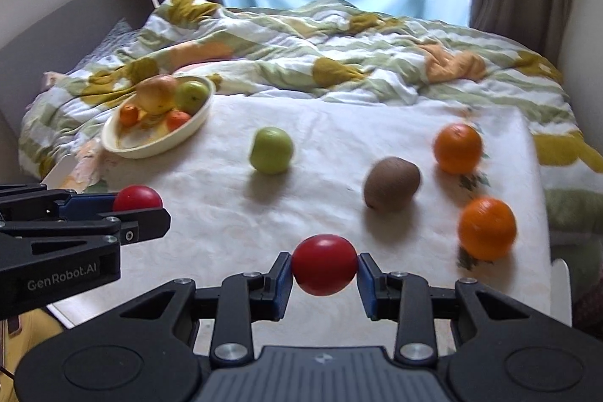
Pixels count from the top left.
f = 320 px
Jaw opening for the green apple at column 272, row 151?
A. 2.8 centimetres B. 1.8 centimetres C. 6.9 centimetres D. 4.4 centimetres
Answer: D
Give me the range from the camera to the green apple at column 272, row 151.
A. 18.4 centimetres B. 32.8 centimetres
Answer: B
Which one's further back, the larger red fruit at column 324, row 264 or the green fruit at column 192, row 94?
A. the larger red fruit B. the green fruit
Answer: B
